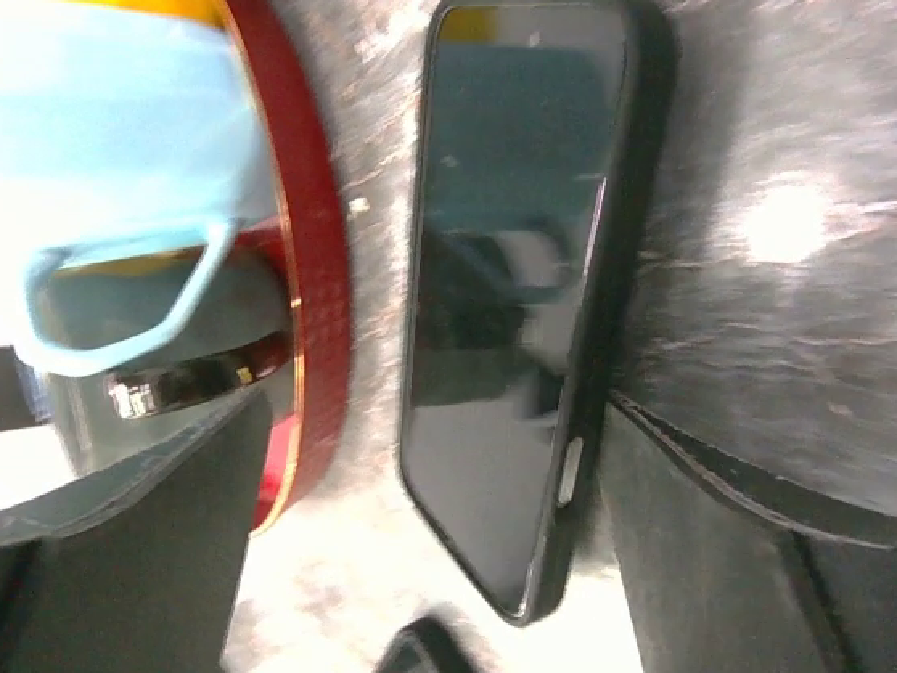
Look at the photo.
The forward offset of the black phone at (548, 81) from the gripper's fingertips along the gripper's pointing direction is 1.7 in.
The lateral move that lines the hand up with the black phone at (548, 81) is 1.0 in right.
